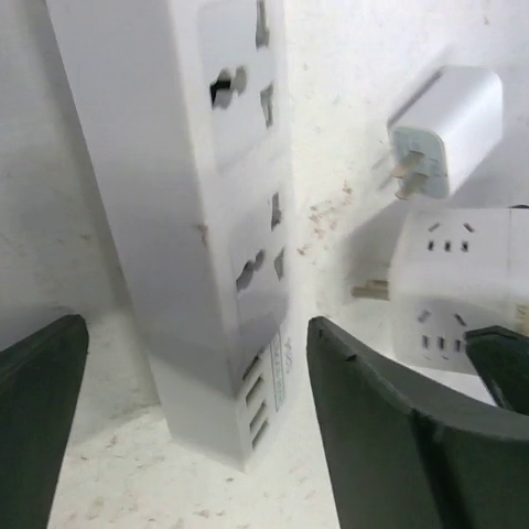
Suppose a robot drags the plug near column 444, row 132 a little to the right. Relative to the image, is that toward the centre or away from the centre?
Away from the centre

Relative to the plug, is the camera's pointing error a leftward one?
Yes

